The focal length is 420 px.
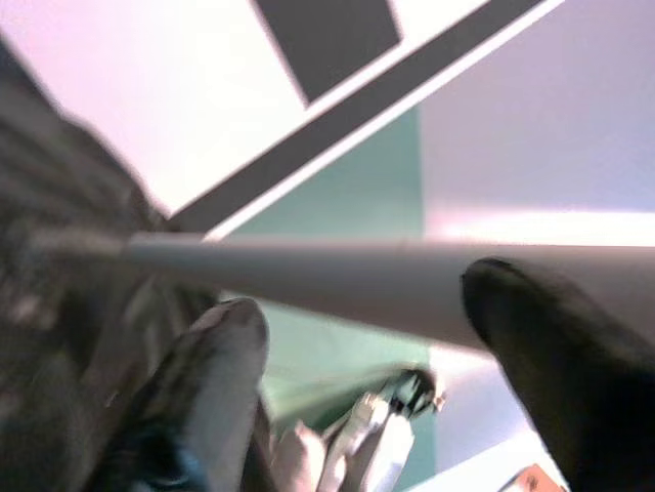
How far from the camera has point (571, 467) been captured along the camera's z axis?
0.066m

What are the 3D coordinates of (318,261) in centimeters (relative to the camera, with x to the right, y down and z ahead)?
(-0.4, 0.8, 16.1)

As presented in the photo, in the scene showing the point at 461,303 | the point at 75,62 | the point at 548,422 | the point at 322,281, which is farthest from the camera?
the point at 75,62

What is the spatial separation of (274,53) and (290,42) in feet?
0.078

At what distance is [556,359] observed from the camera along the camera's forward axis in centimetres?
6.8

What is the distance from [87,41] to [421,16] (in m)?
0.407

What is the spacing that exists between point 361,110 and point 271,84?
0.131 metres

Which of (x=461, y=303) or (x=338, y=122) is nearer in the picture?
(x=461, y=303)

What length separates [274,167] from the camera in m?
0.578

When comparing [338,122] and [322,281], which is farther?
[338,122]

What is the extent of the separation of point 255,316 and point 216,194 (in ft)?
1.617

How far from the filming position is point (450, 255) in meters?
0.123

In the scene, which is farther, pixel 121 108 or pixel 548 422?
pixel 121 108

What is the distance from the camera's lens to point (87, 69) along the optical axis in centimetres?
45.6

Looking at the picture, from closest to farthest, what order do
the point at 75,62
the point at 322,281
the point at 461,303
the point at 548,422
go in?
1. the point at 548,422
2. the point at 461,303
3. the point at 322,281
4. the point at 75,62

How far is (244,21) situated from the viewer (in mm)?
487

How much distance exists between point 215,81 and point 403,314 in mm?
465

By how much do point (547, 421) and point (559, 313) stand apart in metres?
0.019

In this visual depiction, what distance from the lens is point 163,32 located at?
46.6 cm

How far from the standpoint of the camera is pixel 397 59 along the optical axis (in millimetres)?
563

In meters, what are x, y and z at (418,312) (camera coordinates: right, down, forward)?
(0.026, 0.021, 0.122)

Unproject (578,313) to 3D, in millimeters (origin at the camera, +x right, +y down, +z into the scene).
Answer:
(42, 12, 69)

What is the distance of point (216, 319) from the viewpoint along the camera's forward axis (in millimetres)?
84
